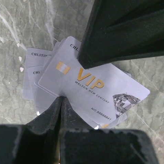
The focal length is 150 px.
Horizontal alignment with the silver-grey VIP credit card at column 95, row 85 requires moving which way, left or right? right
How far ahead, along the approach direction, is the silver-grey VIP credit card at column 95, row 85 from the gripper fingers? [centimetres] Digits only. 1
